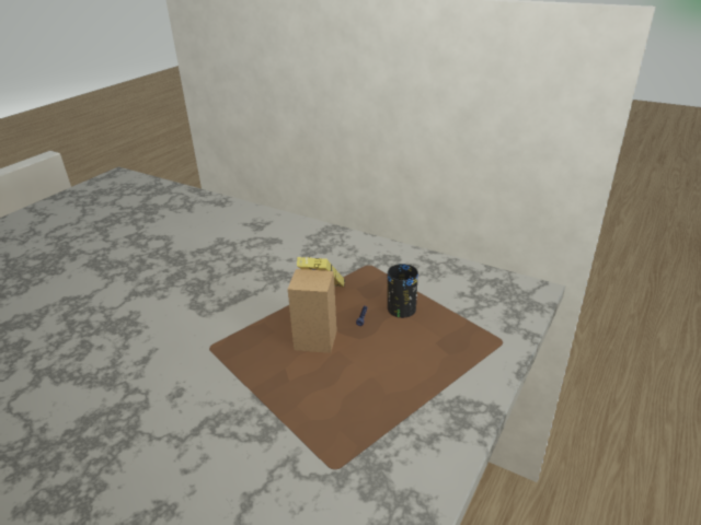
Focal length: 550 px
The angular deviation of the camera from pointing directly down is 57 deg.
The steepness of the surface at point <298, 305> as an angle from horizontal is 90 deg.
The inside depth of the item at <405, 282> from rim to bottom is 6.8 centimetres.
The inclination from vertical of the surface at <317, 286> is 88 deg.
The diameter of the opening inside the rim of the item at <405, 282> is 4.4 centimetres.
